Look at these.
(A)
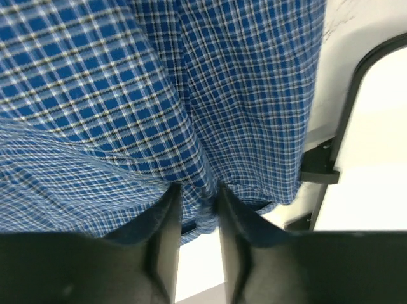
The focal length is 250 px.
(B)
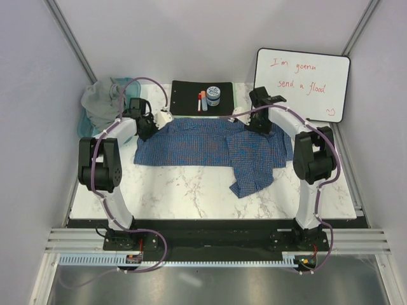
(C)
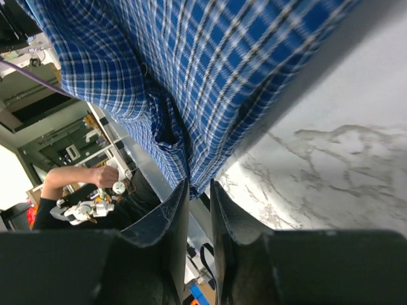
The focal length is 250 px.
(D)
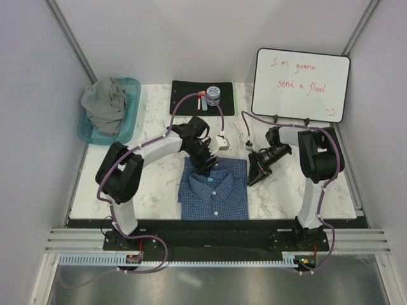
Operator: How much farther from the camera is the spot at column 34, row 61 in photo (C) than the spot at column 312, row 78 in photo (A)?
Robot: 46 in
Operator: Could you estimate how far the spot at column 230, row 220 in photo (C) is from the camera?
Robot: Around 3 in
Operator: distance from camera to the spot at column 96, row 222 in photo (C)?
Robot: Around 42 in
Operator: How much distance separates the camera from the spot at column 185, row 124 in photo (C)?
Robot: Around 5 in
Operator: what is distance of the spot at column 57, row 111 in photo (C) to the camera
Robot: Around 184 in
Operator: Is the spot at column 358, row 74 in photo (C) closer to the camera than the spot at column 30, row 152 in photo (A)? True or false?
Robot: True
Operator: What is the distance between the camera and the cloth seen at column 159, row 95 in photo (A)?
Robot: Around 4 in
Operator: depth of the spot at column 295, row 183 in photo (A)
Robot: Around 7 in
